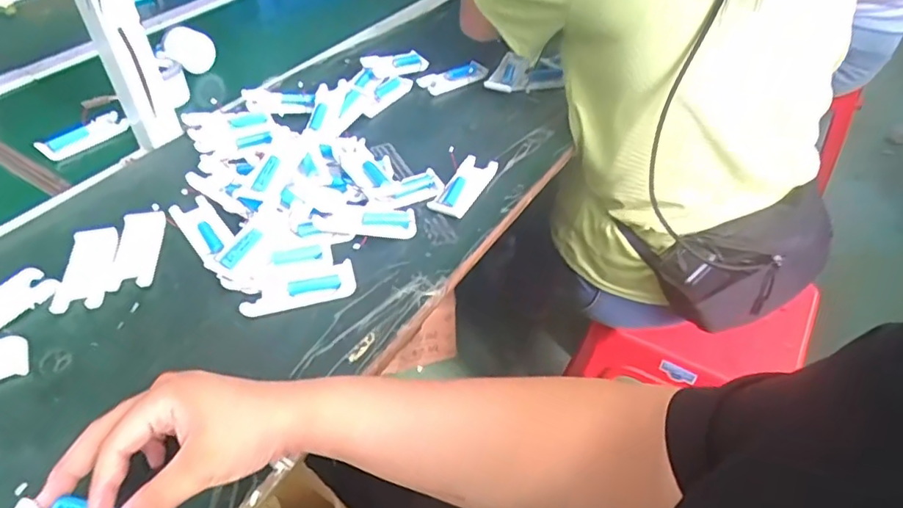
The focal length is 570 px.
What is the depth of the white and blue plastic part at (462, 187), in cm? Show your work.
Opposite edges: (491, 161), (446, 215)
Real size: about 7.9 cm
Size in the image = sqrt((491 - 446)^2 + (215 - 161)^2) = 70 px
Distance from the camera = focal length * real size / size in the image = 570 * 7.9 / 70 = 64.3 cm
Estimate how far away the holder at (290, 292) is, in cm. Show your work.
Opposite edges: (239, 305), (355, 278)
Real size: about 11.1 cm
Size in the image = sqrt((355 - 239)^2 + (305 - 278)^2) = 119 px
Distance from the camera = focal length * real size / size in the image = 570 * 11.1 / 119 = 53.2 cm
